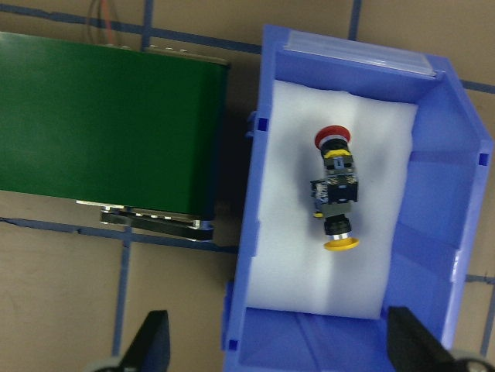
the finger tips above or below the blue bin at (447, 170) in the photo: below
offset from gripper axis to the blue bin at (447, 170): right by 17.8 cm, up by 5.4 cm
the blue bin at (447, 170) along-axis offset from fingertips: 19.4 cm
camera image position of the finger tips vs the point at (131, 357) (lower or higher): higher
